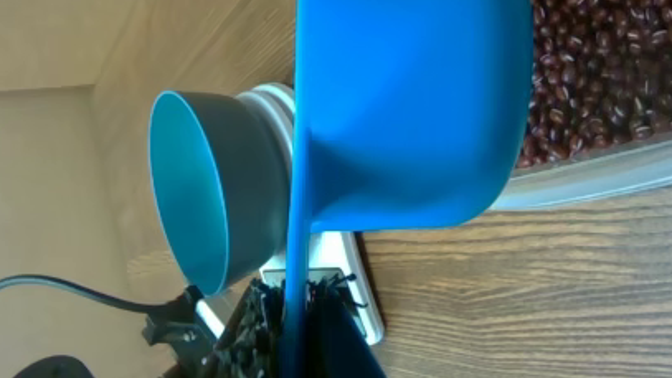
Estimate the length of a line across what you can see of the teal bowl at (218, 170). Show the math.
True span ≈ 13.7 cm
Edges: (209, 94), (232, 283)
Apparent span = √((232 − 209)² + (283 − 94)²) = 190 px
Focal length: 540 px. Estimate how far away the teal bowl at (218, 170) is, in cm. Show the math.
Distance = focal length × true span / apparent span = 540 × 13.7 / 190 = 38.9 cm
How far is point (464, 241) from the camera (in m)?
0.320
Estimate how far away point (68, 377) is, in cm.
30.6
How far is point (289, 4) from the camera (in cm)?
44.9
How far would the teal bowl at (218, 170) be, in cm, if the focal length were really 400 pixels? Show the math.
Distance = focal length × true span / apparent span = 400 × 13.7 / 190 = 28.8 cm
